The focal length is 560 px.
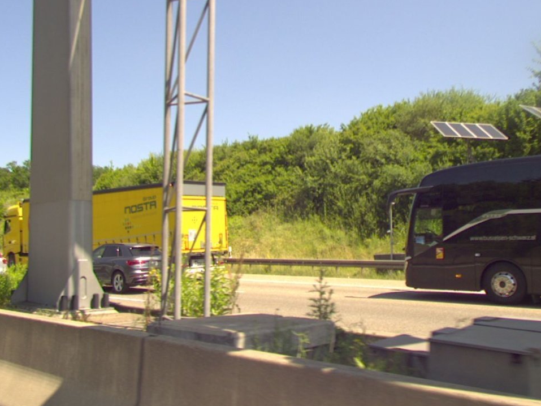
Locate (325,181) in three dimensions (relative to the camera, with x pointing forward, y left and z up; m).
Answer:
(34.41, -3.37, 1.23)

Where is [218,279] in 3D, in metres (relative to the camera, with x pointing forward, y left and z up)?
(5.48, 0.51, -0.73)

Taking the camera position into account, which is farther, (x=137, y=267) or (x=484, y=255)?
(x=137, y=267)

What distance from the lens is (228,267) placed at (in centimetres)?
605

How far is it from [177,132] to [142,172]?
48.6 metres

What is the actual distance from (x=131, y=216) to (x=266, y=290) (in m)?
8.21

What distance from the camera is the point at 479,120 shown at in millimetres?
29191

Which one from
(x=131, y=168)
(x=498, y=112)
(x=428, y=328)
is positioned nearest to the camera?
(x=428, y=328)

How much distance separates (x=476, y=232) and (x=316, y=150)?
21493mm

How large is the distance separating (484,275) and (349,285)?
6.71 metres

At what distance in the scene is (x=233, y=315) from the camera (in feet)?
39.7

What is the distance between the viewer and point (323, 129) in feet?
117

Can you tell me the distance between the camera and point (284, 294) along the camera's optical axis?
55.4ft

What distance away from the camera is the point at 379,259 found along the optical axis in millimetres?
26245

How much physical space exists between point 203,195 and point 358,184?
89.5 ft

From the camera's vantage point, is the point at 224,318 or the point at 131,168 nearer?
the point at 224,318

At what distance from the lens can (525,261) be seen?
12964 mm

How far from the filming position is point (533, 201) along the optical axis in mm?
12982

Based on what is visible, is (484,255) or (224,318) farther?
(484,255)

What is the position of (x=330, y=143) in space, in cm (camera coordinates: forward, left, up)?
(3563, -380, 362)

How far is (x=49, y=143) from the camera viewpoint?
6573 mm

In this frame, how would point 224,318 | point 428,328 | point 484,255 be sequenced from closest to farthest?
point 428,328, point 224,318, point 484,255

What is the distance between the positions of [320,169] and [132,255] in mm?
19509
